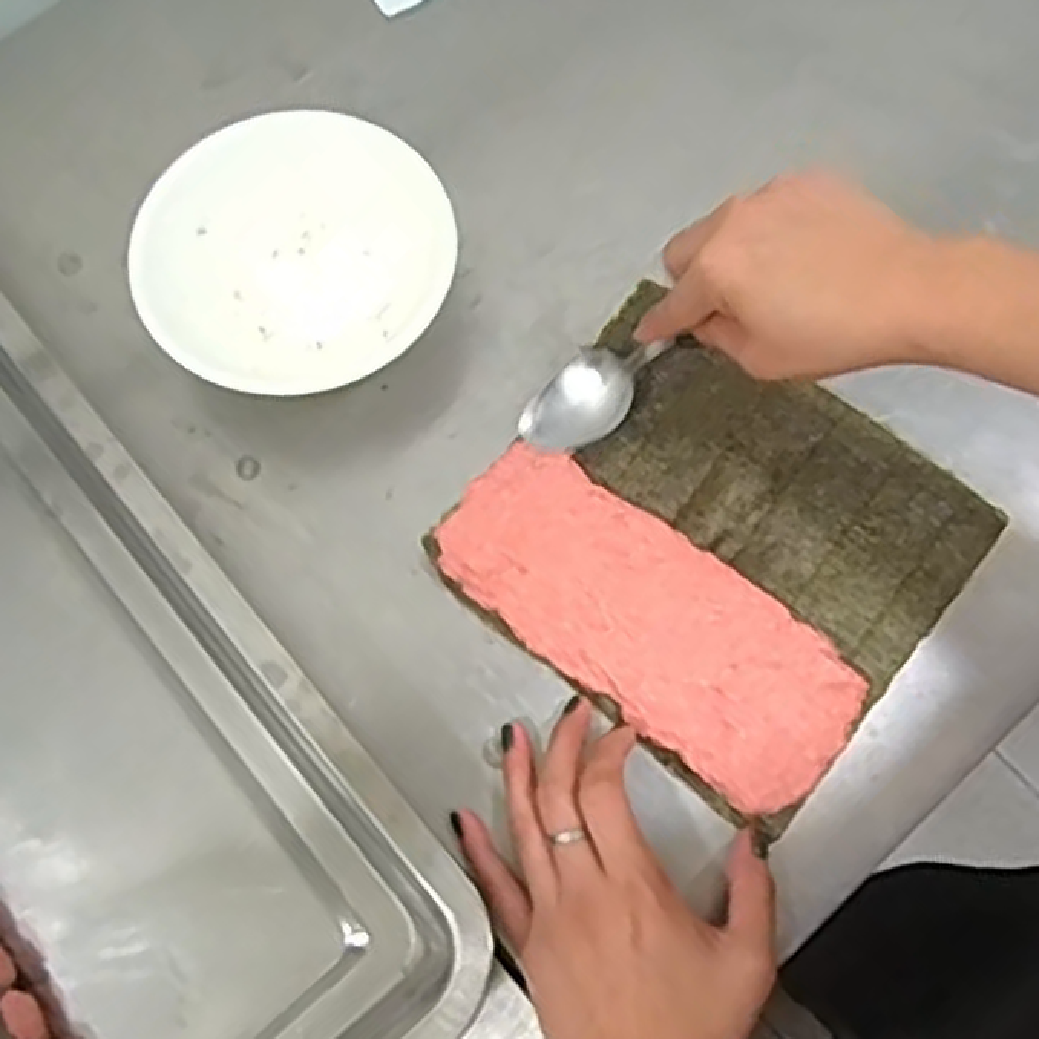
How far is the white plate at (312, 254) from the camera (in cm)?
51.3
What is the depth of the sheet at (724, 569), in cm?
49.2
